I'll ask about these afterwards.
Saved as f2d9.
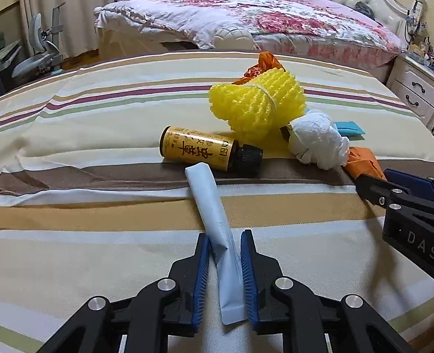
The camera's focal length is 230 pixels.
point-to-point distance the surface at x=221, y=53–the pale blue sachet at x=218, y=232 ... 30.5 centimetres.
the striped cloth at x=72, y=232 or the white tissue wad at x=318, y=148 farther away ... The white tissue wad.
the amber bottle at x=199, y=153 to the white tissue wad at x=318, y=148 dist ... 8.4 centimetres.
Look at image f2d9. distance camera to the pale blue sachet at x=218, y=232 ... 12.1 centimetres.
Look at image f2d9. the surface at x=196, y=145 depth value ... 15.3 centimetres.
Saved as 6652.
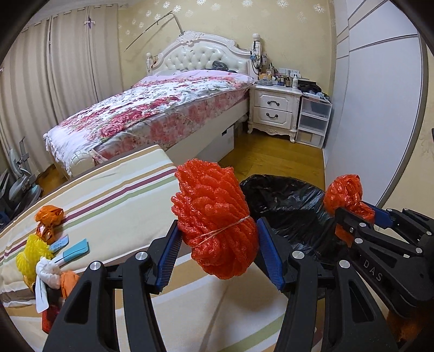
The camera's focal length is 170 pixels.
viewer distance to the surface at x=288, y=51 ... 135.8 centimetres.
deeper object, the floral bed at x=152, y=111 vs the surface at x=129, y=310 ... The floral bed at x=152, y=111.
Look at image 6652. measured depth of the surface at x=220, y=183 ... 10.7 centimetres.
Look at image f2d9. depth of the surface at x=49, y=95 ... 25.5 centimetres.
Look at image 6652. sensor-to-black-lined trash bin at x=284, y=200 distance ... 35.3 centimetres.
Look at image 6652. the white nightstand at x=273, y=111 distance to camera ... 151.4 centimetres.
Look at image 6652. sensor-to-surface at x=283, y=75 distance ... 149.7 centimetres.
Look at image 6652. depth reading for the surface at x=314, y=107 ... 134.0 centimetres.
